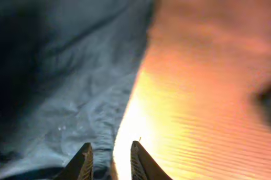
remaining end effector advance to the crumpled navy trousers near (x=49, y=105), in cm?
11

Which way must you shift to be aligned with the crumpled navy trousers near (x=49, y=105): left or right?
left

